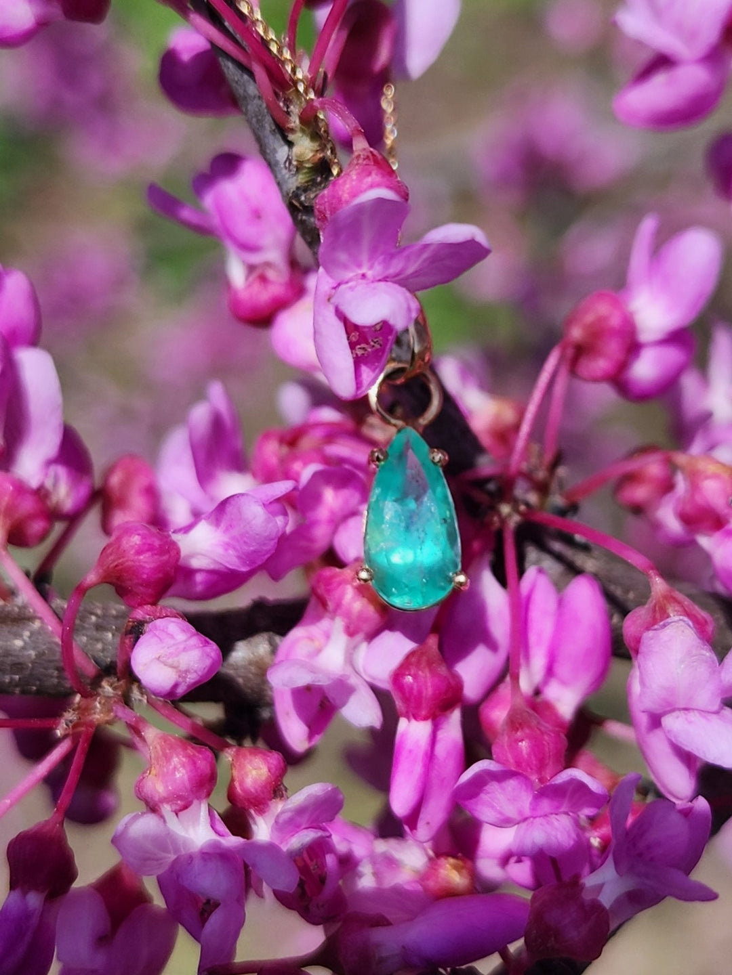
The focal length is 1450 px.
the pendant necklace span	14 mm
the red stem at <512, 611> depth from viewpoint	76 mm
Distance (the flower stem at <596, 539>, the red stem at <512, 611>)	6 mm
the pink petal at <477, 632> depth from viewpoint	77 mm
